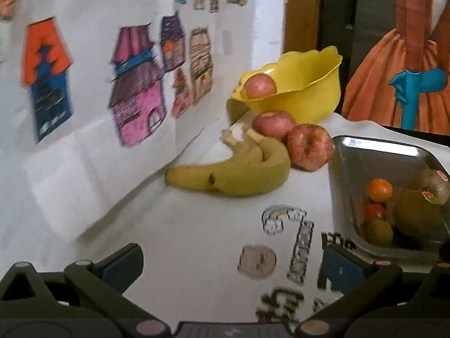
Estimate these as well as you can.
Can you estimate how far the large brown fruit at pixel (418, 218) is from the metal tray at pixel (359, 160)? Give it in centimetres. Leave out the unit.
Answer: 19.3
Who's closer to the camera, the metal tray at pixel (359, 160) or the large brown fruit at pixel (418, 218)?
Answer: large brown fruit
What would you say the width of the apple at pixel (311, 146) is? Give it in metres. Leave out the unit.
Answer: 0.060
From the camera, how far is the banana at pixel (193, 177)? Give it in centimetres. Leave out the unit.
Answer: 30.6
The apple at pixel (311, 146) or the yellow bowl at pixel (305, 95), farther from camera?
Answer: yellow bowl
